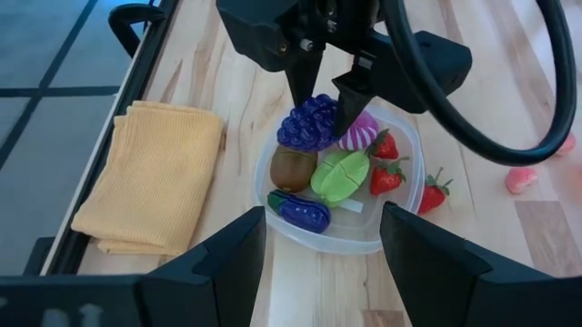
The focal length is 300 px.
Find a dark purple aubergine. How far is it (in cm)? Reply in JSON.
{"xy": [306, 213], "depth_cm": 30.1}
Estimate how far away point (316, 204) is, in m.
0.306
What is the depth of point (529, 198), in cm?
32.2
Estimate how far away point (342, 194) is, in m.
0.306
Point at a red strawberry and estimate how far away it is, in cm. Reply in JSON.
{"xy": [435, 193], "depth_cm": 30.5}
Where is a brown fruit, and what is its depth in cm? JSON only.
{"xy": [294, 163], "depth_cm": 31.3}
